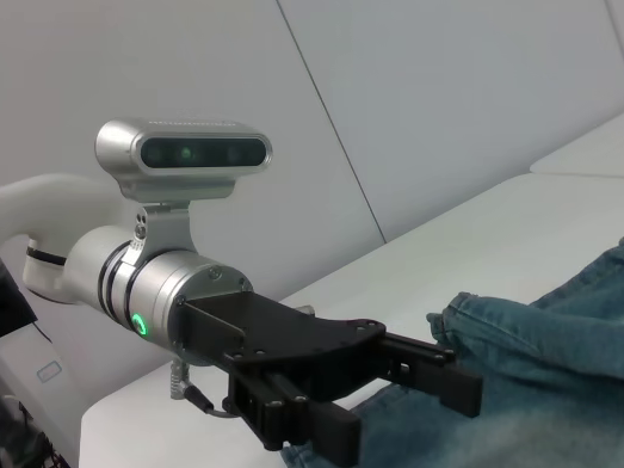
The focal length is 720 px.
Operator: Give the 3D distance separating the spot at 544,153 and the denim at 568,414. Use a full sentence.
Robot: The spot at 544,153 and the denim at 568,414 sit about 597 mm from each other.
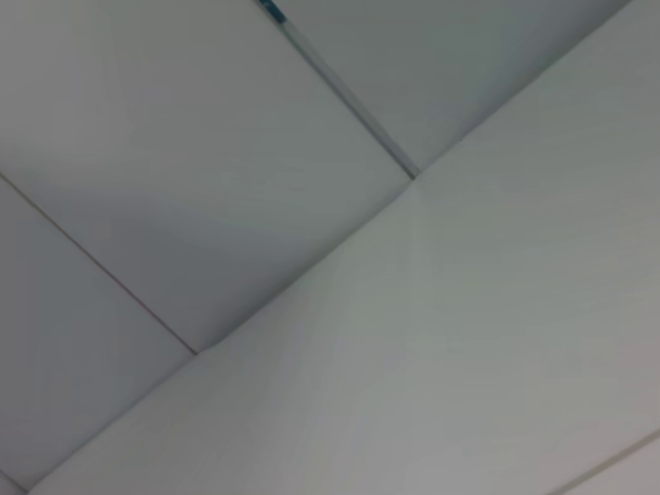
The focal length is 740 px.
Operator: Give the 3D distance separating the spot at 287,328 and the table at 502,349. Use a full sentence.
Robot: The spot at 287,328 and the table at 502,349 sit about 379 mm from each other.
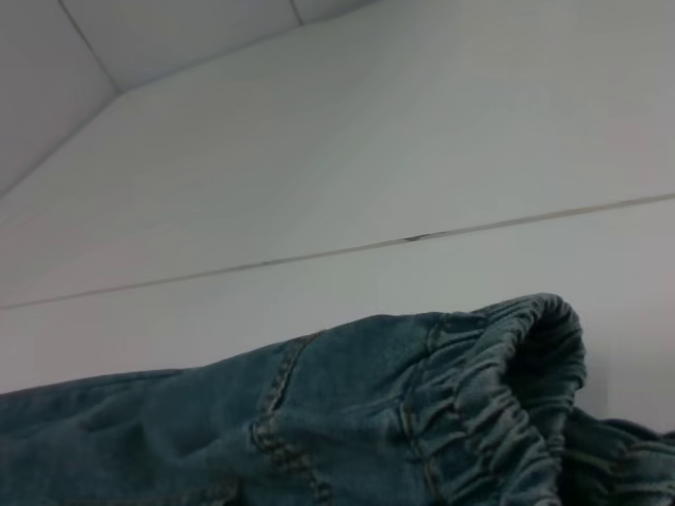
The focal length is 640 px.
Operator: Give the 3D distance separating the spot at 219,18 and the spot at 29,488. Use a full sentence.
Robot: The spot at 219,18 and the spot at 29,488 sit about 795 mm from each other.
